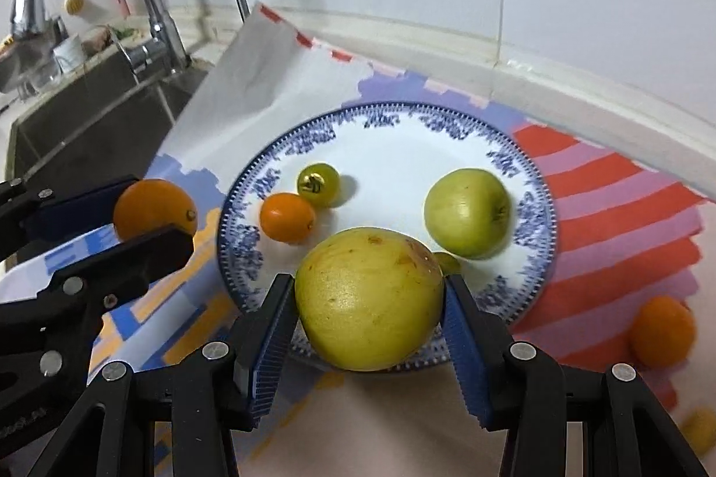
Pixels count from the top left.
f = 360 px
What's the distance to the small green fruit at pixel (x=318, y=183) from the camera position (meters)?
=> 0.225
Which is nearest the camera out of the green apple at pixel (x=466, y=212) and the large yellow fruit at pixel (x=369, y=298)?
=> large yellow fruit
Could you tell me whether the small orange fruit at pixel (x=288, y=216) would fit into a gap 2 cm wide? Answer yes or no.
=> no
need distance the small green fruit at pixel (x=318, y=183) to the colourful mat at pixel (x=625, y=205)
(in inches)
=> 8.5
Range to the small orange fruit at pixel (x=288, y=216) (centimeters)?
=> 20.8
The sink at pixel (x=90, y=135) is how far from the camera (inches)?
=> 16.8
